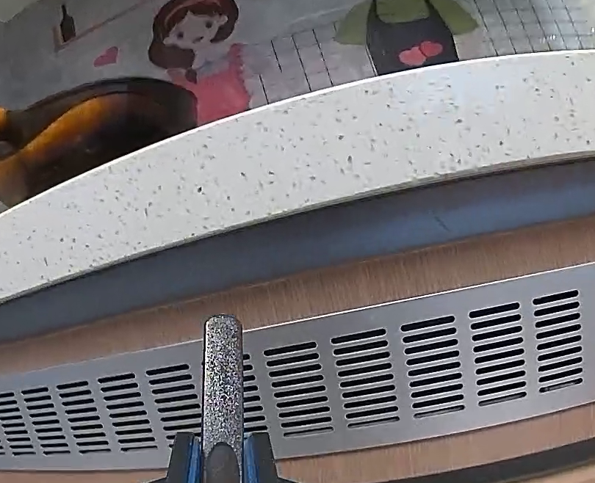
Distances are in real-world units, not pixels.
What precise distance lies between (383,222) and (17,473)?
0.333m

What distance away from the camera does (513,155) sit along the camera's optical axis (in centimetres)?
19.5

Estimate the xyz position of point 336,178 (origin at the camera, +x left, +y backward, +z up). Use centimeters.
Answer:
(-1.8, -20.8, 3.0)

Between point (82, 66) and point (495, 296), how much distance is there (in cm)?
94.2

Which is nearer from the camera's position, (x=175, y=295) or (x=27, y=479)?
(x=175, y=295)

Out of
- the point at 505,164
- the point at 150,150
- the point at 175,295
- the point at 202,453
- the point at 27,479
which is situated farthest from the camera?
the point at 27,479

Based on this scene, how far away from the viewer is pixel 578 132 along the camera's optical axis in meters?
0.188

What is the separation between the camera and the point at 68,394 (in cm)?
26.3

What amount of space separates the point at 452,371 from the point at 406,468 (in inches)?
2.51

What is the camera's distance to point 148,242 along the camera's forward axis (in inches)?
8.80

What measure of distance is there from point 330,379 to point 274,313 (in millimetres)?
47

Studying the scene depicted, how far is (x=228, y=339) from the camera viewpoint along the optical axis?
5.57 inches

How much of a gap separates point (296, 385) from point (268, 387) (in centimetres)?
1.6

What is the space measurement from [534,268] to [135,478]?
0.920ft

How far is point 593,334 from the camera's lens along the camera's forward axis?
21.3 centimetres

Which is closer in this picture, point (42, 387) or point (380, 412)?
point (380, 412)

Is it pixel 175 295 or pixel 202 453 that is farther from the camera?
pixel 175 295

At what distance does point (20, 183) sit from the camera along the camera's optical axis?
0.466 m

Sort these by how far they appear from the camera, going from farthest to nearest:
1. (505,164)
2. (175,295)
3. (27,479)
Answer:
(27,479) → (175,295) → (505,164)

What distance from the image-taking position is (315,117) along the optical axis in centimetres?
20.8

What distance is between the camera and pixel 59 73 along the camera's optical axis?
0.868 metres

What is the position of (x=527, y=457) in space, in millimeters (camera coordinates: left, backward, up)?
(-145, -225, -119)

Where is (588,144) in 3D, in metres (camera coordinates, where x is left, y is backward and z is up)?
(-0.144, -0.188, 0.055)
